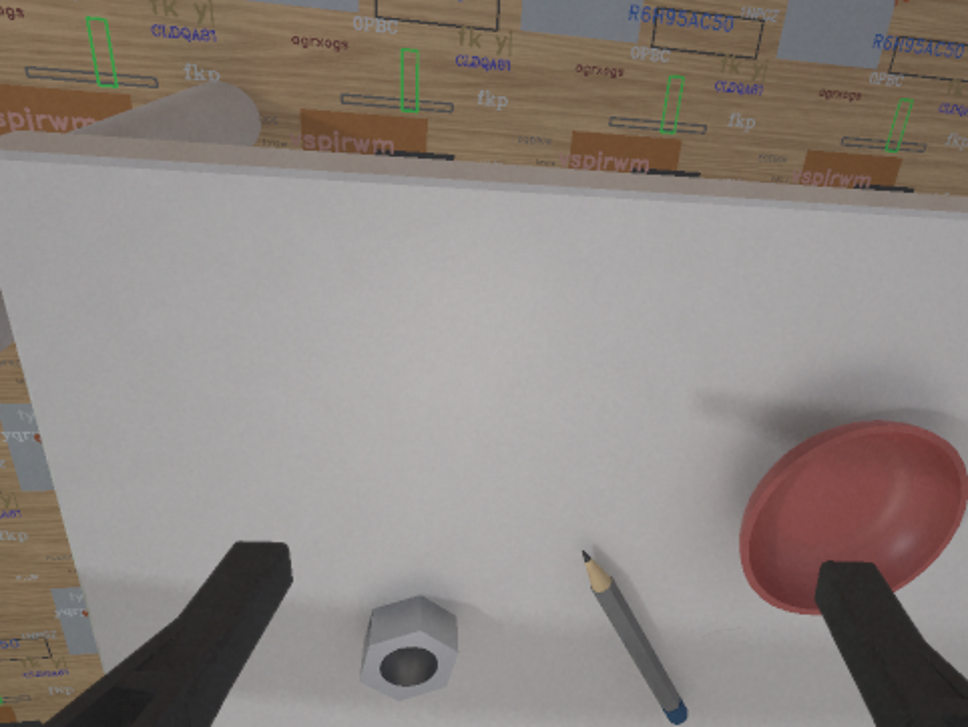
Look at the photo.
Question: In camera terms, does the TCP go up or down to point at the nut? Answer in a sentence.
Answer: It has to go down to point at the nut.

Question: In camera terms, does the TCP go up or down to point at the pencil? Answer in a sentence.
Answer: It has to go down to point at the pencil.

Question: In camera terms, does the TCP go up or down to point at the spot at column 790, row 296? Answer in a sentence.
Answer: It has to go up to point at the spot at column 790, row 296.

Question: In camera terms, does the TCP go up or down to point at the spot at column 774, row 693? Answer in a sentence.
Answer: It has to go down to point at the spot at column 774, row 693.

